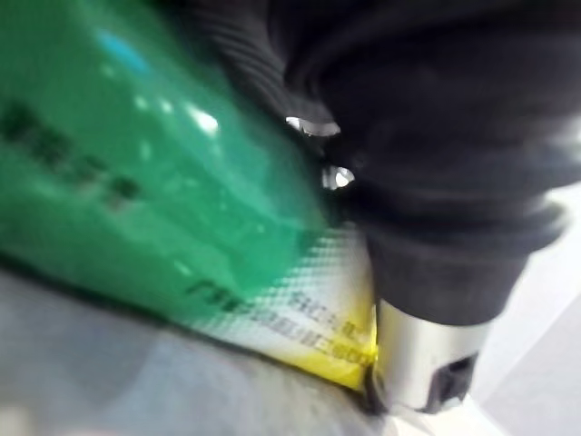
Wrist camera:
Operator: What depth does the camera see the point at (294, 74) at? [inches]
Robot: 2.2
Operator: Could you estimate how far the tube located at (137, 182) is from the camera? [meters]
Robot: 0.050
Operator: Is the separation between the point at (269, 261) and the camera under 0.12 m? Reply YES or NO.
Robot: YES.
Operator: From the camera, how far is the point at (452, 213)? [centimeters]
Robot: 5.8
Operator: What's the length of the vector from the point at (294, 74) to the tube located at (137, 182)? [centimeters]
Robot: 3.7
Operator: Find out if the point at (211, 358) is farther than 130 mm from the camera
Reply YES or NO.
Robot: NO.
